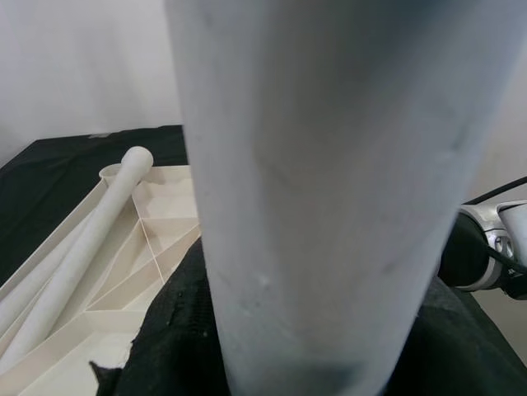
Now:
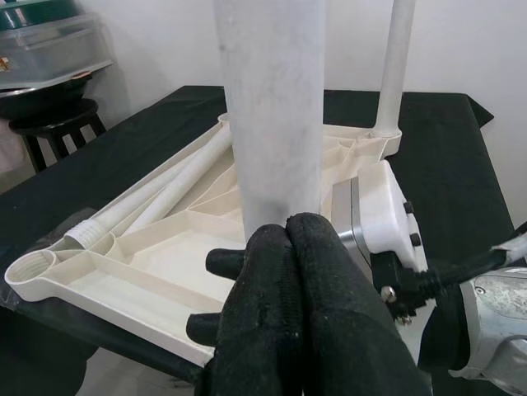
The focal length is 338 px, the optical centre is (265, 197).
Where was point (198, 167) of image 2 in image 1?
[85, 246]
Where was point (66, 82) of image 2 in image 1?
out of view
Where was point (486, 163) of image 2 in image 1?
hidden
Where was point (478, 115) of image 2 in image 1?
hidden
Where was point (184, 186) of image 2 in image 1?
[71, 275]
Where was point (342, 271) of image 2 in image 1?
on the gripper
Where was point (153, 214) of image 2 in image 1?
[36, 328]
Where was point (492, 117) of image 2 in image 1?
hidden
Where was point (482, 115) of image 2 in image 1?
hidden
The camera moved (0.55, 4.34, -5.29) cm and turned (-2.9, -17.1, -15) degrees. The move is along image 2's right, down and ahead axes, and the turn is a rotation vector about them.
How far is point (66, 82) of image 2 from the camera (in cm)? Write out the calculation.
Match in image 1: out of view, so can't triangulate
Depth ~ 92.1 cm
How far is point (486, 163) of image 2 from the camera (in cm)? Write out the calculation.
Match in image 1: hidden, so can't triangulate
Depth ~ 53.3 cm
